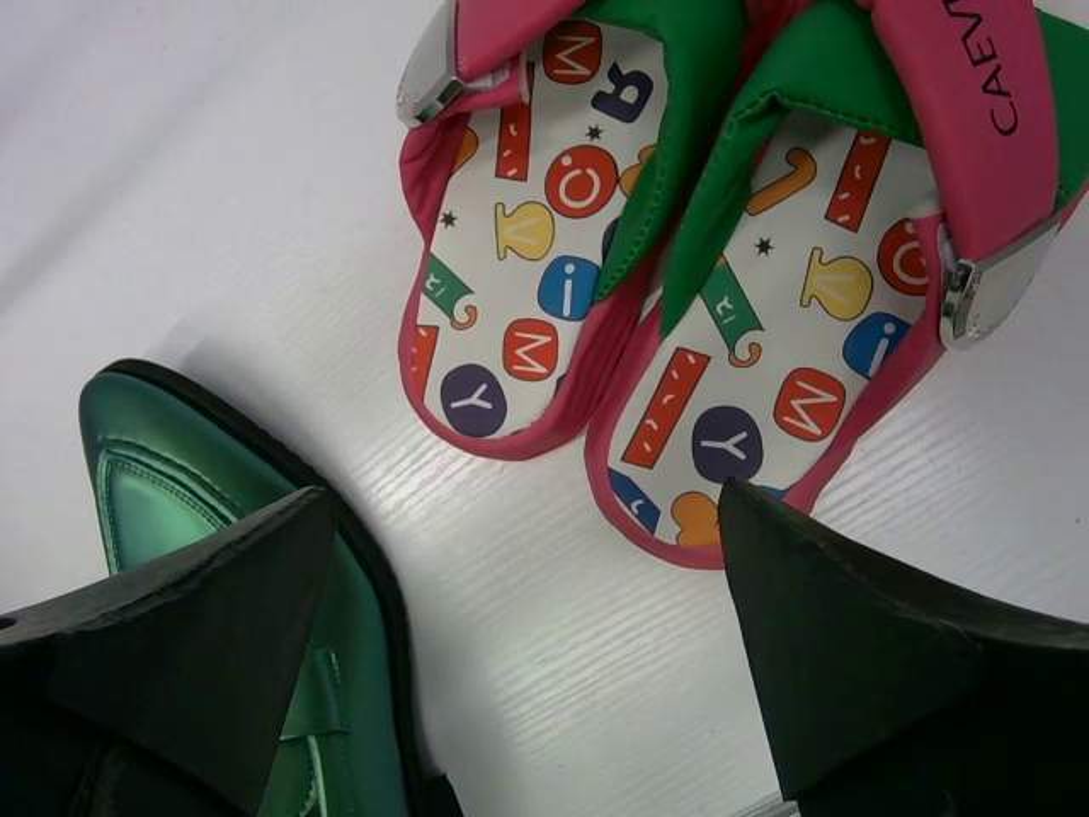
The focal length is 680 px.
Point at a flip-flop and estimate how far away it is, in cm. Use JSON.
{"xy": [785, 339], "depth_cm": 21.9}
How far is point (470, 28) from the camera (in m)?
0.20
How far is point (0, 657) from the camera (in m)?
0.06
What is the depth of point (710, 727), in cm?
27.2
